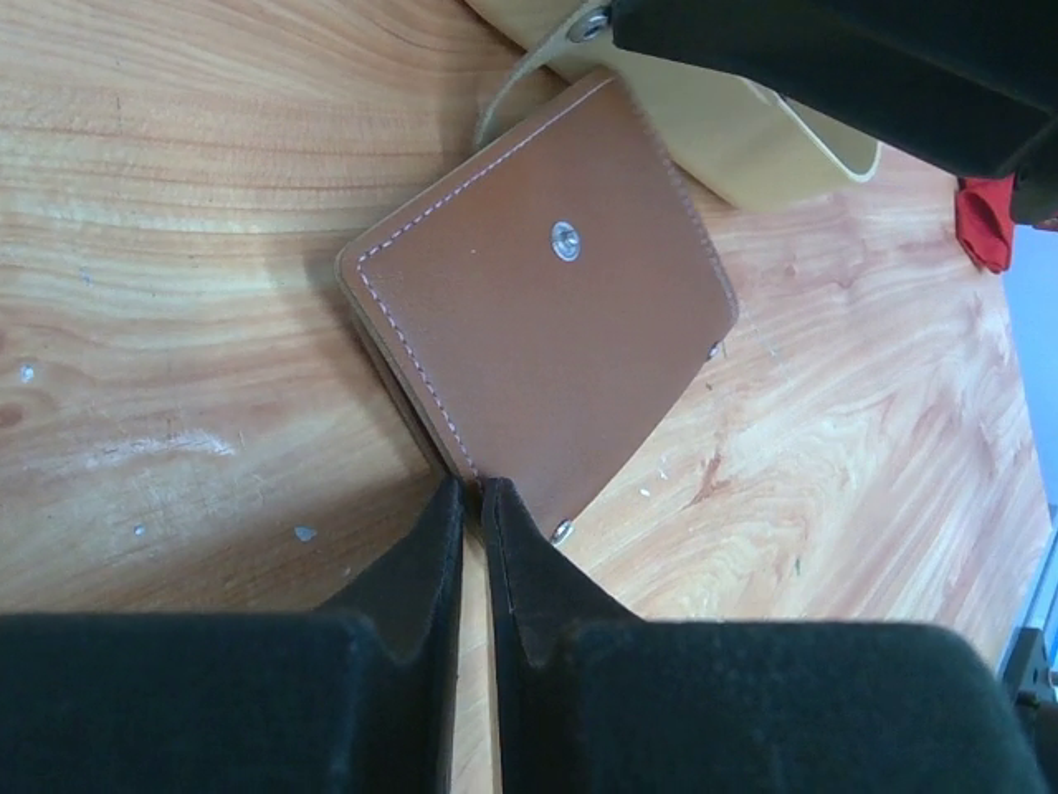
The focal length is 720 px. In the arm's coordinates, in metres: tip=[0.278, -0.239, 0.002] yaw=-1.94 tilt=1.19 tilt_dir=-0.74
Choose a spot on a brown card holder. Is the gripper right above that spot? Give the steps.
Brown card holder: pixel (539, 290)
Spot straight below the gripper: (455, 494)
Offset right in the picture ≈ 0.013 m
Offset up in the picture ≈ 0.046 m
Picture right, in the arm's axes = (cos(yaw), sin(yaw)) = (cos(-1.94), sin(-1.94)) = (-0.361, -0.933)
Picture up, in the arm's axes = (-sin(yaw), cos(yaw)) = (0.933, -0.361)
Move = offset right * picture right + offset up * picture up = 0.013 * (-0.361, -0.933) + 0.046 * (0.933, -0.361) = (0.038, -0.029) m
Goal = tip + move = (0.278, -0.239) + (0.038, -0.029) = (0.316, -0.268) m
Distance to move = sqrt(0.038^2 + (-0.029)^2) = 0.048 m
Lined up (within 0.02 m)? 0.048 >= 0.02, so no
